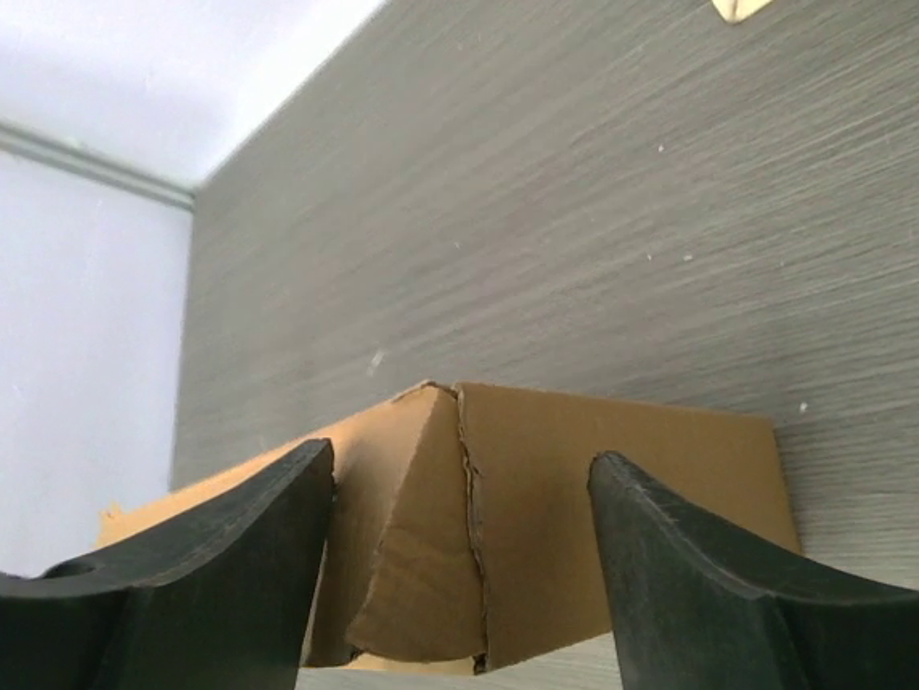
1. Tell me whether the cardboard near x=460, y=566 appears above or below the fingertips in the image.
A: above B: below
B
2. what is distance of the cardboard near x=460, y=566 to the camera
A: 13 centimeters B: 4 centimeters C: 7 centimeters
A
